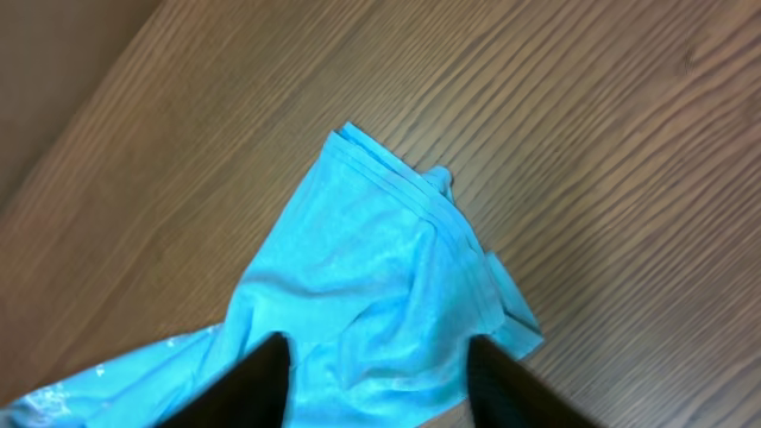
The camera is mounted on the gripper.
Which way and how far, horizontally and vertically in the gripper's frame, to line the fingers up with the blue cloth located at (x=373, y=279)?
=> 4 millimetres to the left; 106 millimetres down
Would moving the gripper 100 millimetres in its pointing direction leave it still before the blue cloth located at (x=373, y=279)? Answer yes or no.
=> yes
